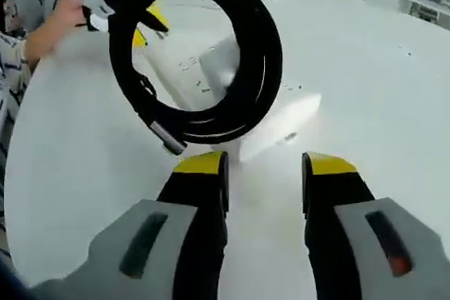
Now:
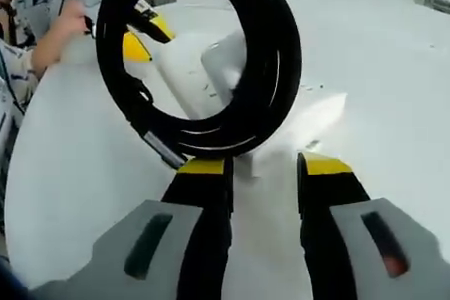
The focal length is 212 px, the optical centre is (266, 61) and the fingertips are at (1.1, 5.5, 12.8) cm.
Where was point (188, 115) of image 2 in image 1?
[181, 106]
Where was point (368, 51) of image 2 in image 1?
[347, 56]
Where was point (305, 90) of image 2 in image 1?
[285, 89]
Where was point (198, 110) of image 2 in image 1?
[192, 105]
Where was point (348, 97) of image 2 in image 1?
[323, 98]
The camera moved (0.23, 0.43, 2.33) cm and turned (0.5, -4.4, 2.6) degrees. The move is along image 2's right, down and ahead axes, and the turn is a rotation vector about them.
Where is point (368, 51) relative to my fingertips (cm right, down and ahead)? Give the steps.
In image 1: (347, 56)
Lens distortion: small
Corrected for the turn = (347, 56) rotated by (-0.5, 4.4, -2.6) degrees = (366, 54)
Disparity in y = 54 − 51 = 3 px, too small to triangulate
Estimated depth ≈ 29.7 cm
Right of the camera ≈ 15.7 cm
Down from the camera ≈ -1.6 cm
From the fingertips = (right, down, depth) − fingertips = (15.7, -1.6, 29.7) − (1.1, 5.5, 12.8) = (14.6, -7.1, 16.9) cm
Would closing now pinch that exact spot? no
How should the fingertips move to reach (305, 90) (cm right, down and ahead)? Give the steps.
In image 1: (285, 89)
Lens distortion: small
Corrected for the turn = (285, 89) rotated by (-0.5, 4.4, -2.6) degrees = (303, 90)
Disparity in x = 303 − 305 = -2 px, too small to triangulate
Estimated depth ≈ 14.3 cm
Right of the camera = (x − centre x) × depth / focal length = (305 − 266) × 14.3 / 212 = 2.6 cm
Down from the camera = (y − centre y) × depth / focal length = (90 − 61) × 14.3 / 212 = 2.0 cm
From the fingertips = (right, down, depth) − fingertips = (2.6, 2.0, 14.3) − (1.1, 5.5, 12.8) = (1.5, -3.5, 1.5) cm
Would closing now pinch that exact spot? no
